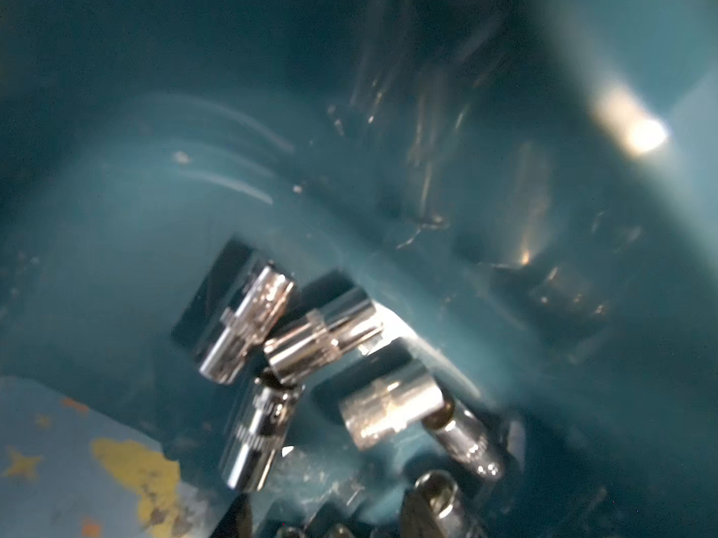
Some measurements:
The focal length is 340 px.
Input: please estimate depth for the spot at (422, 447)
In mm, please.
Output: 96
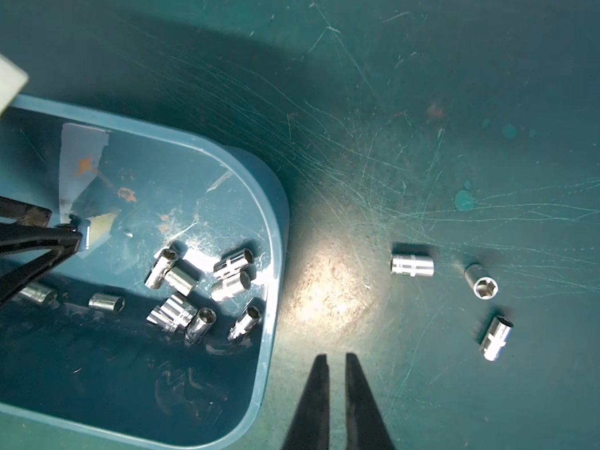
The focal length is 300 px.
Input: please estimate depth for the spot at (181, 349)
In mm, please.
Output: 235
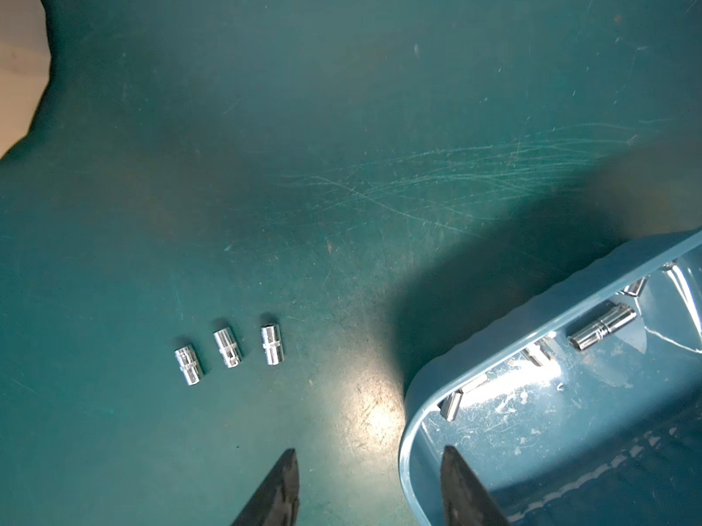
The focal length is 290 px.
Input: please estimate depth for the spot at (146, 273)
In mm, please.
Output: 218
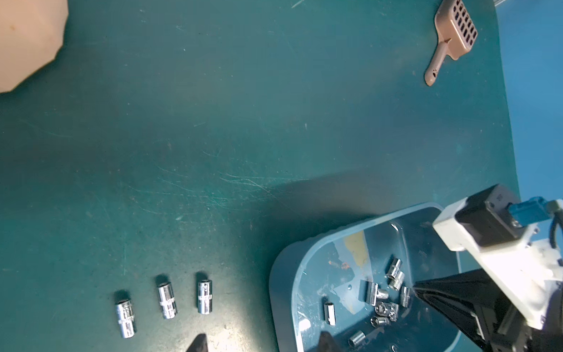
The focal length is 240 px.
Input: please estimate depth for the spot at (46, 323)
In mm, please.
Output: 149
